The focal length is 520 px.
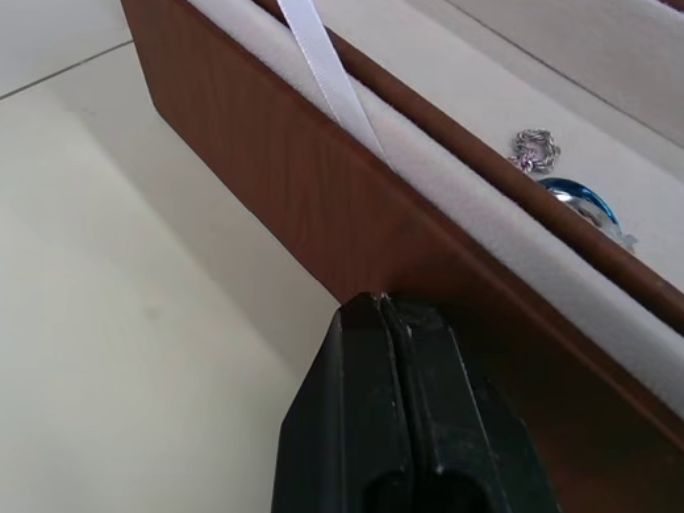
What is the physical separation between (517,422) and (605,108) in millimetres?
148

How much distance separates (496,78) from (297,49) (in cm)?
11.6

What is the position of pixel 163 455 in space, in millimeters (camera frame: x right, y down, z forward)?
(-40, 45, 115)

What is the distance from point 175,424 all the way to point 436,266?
2.95 inches

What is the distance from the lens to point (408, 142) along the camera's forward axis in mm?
78

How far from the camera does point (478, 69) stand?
0.597ft

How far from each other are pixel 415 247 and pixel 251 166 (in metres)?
0.05

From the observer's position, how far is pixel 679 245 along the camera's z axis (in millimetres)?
153

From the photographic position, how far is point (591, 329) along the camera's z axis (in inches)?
2.81

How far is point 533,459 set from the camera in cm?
6.4

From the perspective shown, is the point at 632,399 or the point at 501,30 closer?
the point at 632,399

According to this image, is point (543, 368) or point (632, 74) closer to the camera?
point (543, 368)

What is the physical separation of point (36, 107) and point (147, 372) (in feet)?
0.34

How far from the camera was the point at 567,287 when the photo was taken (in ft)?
0.23

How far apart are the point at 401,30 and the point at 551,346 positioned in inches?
5.89

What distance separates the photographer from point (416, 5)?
196 millimetres

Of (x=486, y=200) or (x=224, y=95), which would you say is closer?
(x=486, y=200)

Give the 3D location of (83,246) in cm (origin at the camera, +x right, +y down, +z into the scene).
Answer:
(-7.2, -0.3, 14.2)

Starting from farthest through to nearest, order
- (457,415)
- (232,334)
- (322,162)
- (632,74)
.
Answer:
1. (632,74)
2. (232,334)
3. (322,162)
4. (457,415)

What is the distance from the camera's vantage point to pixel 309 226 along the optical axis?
0.372ft

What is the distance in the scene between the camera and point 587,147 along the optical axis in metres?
0.17

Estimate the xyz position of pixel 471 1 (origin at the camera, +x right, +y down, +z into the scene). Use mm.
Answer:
(48, -94, 190)

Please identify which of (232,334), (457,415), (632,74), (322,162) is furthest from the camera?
(632,74)
